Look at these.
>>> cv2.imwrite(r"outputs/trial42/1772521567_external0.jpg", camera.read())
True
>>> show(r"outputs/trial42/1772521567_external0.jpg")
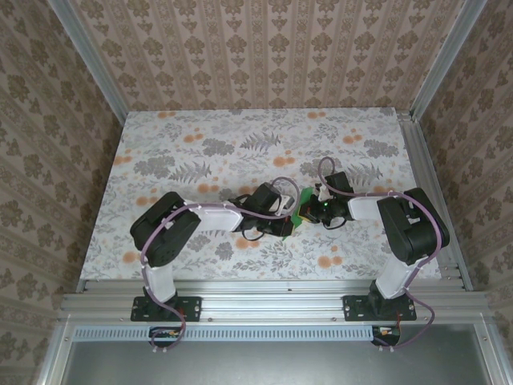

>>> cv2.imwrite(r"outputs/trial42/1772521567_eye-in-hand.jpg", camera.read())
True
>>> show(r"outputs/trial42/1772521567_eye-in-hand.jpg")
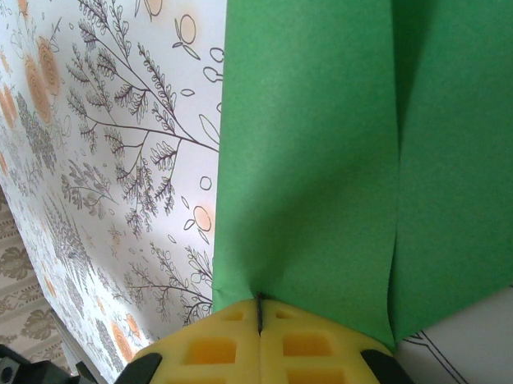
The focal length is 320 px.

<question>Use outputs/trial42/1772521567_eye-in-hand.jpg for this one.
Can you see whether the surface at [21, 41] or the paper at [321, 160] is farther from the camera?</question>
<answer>the surface at [21, 41]</answer>
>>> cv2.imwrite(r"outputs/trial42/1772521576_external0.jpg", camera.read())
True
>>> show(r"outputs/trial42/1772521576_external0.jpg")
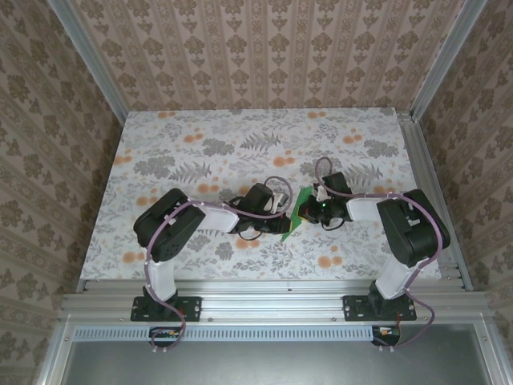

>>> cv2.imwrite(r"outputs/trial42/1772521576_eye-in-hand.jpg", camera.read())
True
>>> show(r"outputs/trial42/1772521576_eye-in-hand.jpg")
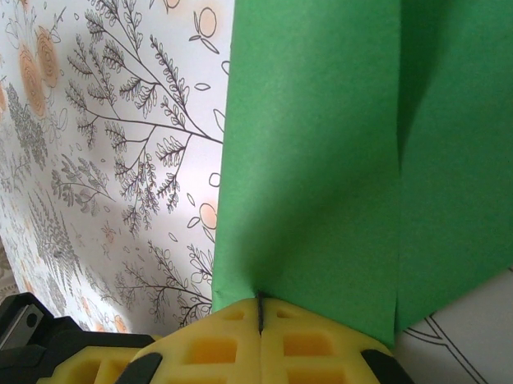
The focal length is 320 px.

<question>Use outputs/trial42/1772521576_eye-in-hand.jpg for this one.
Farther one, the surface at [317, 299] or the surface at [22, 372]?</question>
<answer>the surface at [22, 372]</answer>
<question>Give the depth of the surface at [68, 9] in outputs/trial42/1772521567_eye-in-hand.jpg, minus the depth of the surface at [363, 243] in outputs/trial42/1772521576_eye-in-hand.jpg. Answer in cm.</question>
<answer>6.8cm</answer>
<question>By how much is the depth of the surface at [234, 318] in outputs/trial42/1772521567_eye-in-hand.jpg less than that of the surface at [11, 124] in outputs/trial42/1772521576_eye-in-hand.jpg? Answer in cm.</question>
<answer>19.3cm</answer>
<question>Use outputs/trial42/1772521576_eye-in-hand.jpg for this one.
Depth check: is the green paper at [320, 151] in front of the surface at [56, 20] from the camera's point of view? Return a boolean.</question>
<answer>true</answer>
